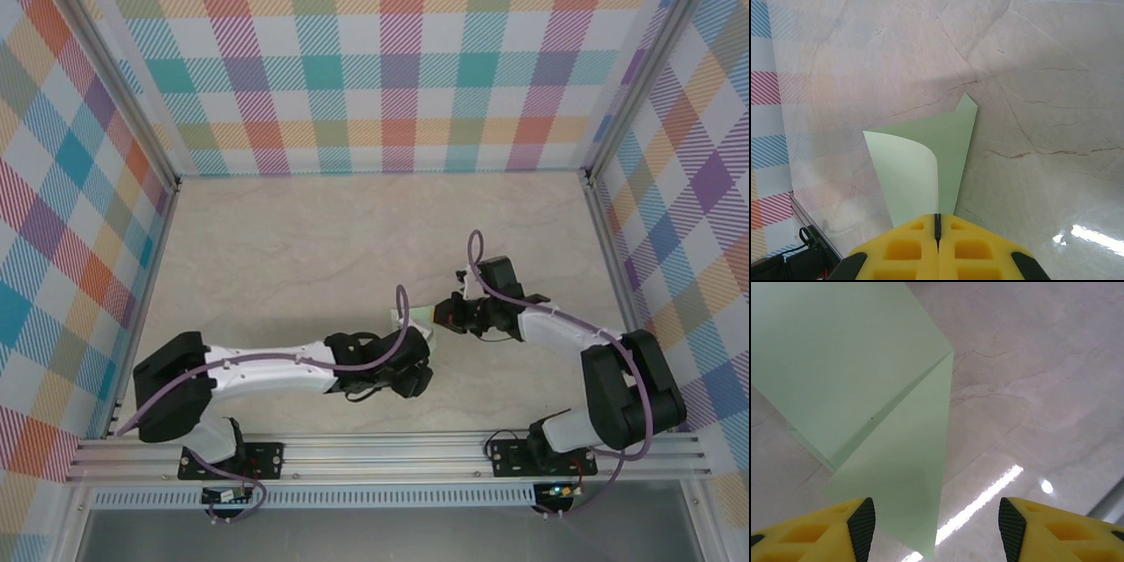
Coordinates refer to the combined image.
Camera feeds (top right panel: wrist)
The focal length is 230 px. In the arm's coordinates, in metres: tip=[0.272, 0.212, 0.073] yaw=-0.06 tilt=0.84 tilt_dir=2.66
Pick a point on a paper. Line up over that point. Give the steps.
Paper: pixel (908, 175)
Going straight down, the gripper lands at: (1014, 186)
Gap right in the picture ≈ -0.046 m
Gap up in the picture ≈ 0.007 m
Picture right, in the arm's axes = (cos(yaw), sin(yaw)) = (cos(-0.06), sin(-0.06)) = (0.998, -0.060)
Picture up, in the arm's axes = (-sin(yaw), cos(yaw)) = (0.060, 0.998)
Move = gap right × picture right + gap up × picture up = -0.046 × (0.998, -0.060) + 0.007 × (0.060, 0.998) = (-0.045, 0.010) m
Target = tip + move = (0.272, 0.212) + (-0.045, 0.010) = (0.227, 0.222) m
Length of the move = √((-0.045)² + 0.010²) = 0.046 m
Lined up before moving (within 0.02 m)? 0.046 ≥ 0.02, so no
